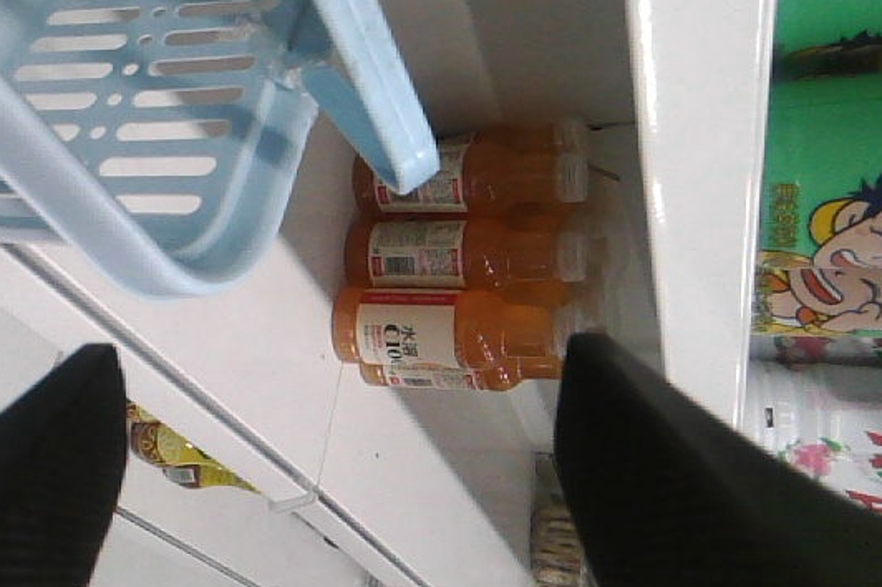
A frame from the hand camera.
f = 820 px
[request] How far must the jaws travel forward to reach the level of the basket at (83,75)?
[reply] 0.226 metres
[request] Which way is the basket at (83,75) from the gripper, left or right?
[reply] Left
